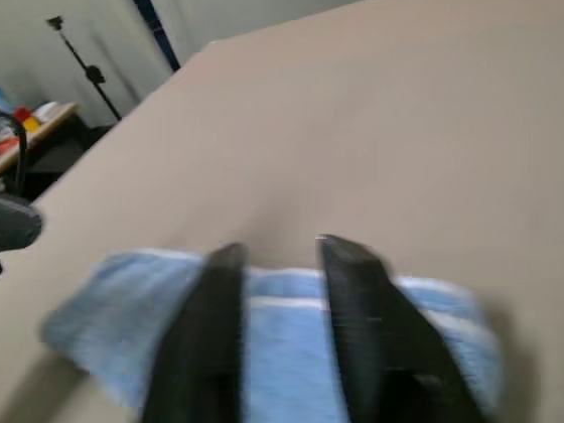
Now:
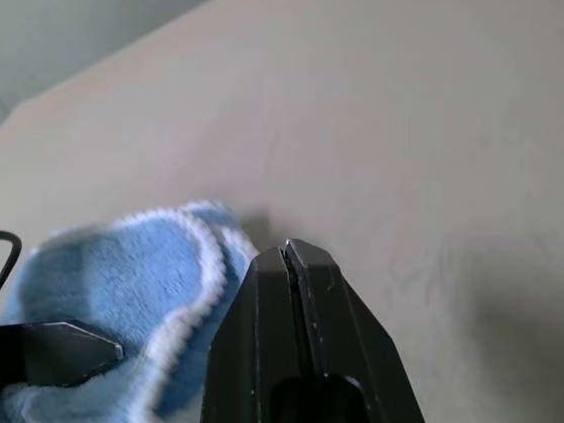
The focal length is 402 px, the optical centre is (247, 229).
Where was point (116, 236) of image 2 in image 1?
hidden
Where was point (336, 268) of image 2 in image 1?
on the gripper
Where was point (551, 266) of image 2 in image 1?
out of view
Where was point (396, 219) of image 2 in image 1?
out of view
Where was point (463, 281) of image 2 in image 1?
out of view
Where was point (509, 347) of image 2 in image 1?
out of view
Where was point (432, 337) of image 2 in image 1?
out of view
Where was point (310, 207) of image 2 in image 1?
out of view
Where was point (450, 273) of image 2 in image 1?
out of view
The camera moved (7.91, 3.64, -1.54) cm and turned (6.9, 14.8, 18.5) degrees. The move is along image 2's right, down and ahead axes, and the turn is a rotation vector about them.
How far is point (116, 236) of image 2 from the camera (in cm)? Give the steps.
Same point in image 1: hidden, so can't triangulate
Depth ≈ 21.3 cm
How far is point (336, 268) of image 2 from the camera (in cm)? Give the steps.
Same point in image 1: it moves with the camera, so can't triangulate
Depth ≈ 7.9 cm
